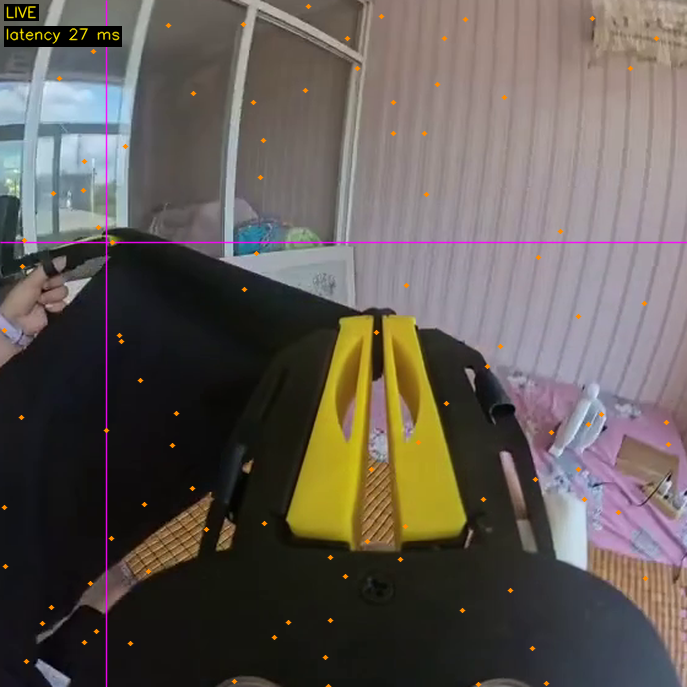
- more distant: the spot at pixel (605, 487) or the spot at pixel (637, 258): The spot at pixel (637, 258).
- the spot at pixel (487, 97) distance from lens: 5.3 feet.
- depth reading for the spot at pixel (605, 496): 3.5 feet.
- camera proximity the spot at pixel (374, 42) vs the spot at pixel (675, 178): The spot at pixel (675, 178).
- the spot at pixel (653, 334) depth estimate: 4.9 feet.
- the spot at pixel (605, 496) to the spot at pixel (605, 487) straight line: 0.2 feet.
